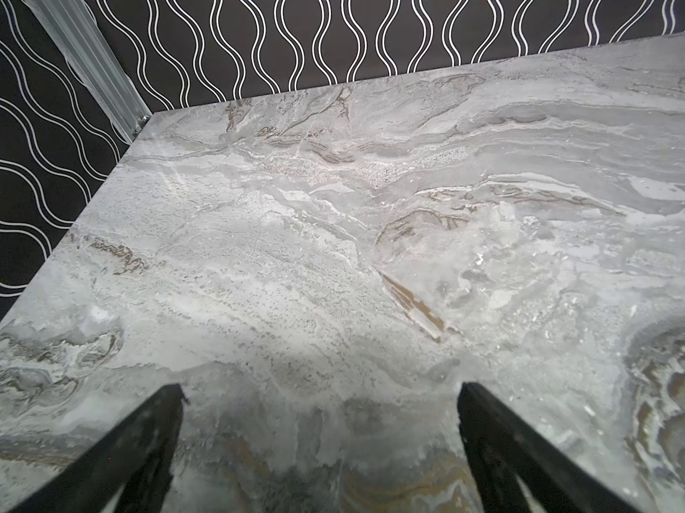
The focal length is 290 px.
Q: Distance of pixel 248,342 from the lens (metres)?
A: 0.169m
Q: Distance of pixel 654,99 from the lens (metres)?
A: 0.265m
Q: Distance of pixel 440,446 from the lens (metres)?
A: 0.135m
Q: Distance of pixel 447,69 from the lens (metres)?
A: 0.342m
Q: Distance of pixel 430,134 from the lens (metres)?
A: 0.269m
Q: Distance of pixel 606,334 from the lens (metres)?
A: 0.156m
